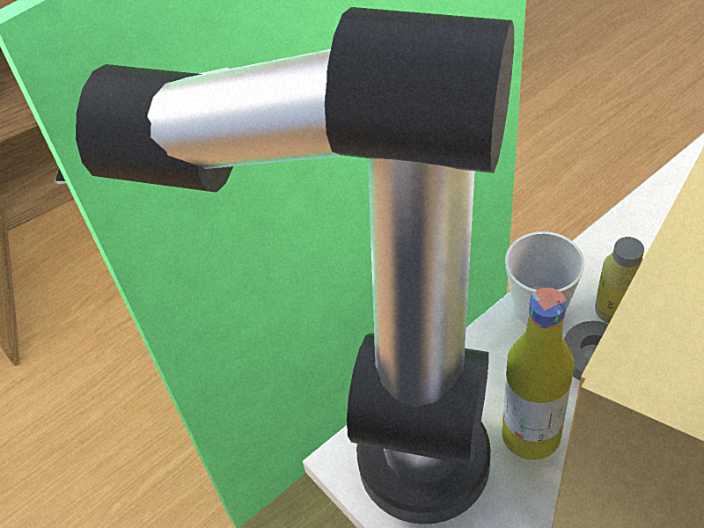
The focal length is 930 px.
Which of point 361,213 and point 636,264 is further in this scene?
point 361,213

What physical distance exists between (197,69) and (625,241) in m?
0.50

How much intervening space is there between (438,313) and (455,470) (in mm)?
243

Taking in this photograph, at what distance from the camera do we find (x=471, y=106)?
22.83 inches

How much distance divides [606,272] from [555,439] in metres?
0.19

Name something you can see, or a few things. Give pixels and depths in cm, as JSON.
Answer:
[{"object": "cup", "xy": [542, 267], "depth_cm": 104.4}, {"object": "bottle", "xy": [538, 380], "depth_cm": 82.5}]

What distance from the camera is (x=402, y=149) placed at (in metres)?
0.61

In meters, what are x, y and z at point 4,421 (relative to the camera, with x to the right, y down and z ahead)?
(-0.734, 0.332, 1.974)

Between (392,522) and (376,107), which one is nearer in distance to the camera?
(376,107)

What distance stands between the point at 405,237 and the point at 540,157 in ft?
5.58

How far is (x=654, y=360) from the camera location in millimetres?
650

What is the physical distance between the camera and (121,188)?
1072 mm

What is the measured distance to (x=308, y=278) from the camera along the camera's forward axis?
1.44 m

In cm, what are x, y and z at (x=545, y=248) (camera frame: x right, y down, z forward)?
(21.2, -1.7, 102.4)

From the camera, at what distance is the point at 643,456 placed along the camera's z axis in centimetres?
66.4

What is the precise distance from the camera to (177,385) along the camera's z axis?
137.3 centimetres

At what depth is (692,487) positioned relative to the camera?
2.161ft

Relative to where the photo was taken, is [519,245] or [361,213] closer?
[519,245]
